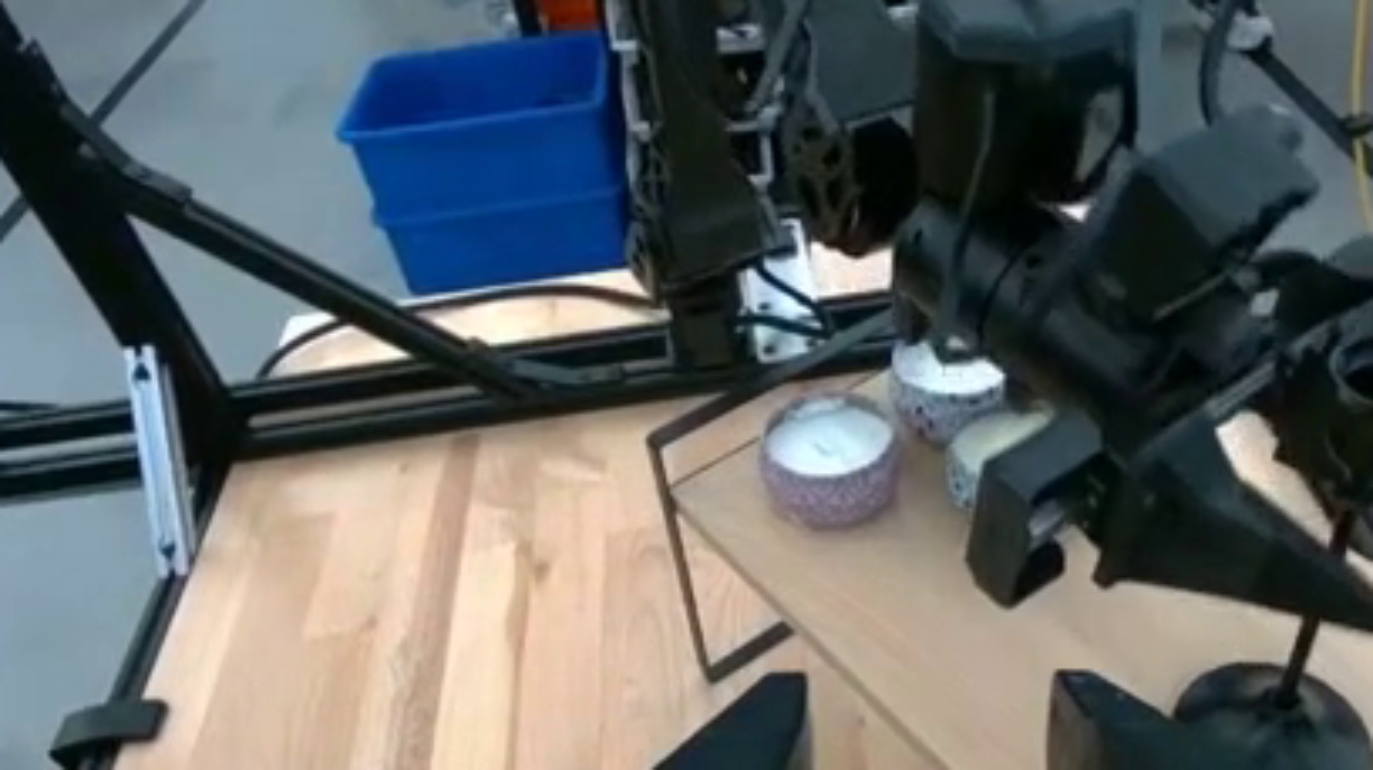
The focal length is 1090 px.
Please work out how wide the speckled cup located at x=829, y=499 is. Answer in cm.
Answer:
approx. 5.8 centimetres
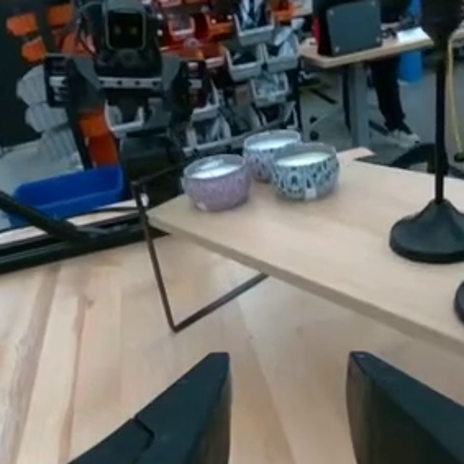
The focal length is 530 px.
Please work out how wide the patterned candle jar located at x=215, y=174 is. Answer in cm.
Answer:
approx. 5.8 centimetres
